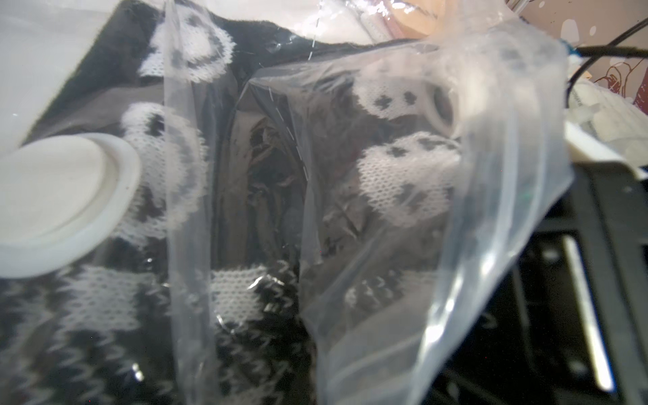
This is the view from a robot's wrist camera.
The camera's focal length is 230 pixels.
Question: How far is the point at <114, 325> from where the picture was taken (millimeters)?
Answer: Around 71 mm.

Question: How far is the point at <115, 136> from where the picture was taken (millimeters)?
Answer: Around 93 mm.

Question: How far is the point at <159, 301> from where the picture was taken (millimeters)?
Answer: Around 80 mm.

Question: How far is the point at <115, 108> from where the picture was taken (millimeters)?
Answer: Around 108 mm.

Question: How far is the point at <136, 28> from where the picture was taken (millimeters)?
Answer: Around 141 mm.

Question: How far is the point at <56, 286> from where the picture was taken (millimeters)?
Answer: Around 67 mm.

